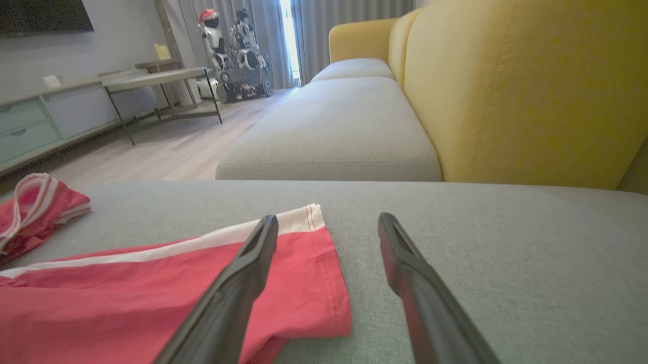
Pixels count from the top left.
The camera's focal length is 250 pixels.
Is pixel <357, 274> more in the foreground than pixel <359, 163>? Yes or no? Yes
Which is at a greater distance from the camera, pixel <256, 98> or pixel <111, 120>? Pixel <256, 98>
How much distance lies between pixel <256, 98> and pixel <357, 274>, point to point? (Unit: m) 3.35 m
